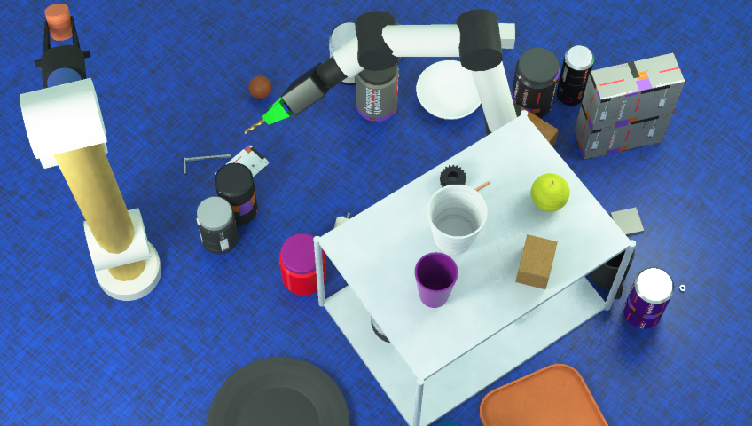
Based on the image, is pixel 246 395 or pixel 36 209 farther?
pixel 36 209

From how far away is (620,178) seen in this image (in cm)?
260.9

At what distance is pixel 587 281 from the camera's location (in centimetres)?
250.9

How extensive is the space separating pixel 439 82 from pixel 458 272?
0.565 meters

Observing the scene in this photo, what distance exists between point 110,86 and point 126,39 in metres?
0.106

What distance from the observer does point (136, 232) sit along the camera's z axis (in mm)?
2364

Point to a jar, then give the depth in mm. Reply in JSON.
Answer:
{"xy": [377, 93], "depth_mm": 2560}

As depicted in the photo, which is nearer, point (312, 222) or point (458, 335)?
point (458, 335)

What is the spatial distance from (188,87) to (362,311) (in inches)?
22.07

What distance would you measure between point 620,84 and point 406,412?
0.662m

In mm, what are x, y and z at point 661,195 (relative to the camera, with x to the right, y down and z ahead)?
(515, -31, 2594)

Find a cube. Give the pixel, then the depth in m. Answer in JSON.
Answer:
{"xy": [507, 35], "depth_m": 2.701}

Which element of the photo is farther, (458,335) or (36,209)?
(36,209)

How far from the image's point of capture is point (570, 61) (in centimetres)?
256.0

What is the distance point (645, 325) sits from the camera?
2461mm

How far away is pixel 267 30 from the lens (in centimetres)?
274.4

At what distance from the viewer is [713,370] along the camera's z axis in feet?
8.034

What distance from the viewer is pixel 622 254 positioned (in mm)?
2509

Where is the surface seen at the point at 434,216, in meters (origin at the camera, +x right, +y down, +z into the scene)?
(0.092, 0.006, 2.233)
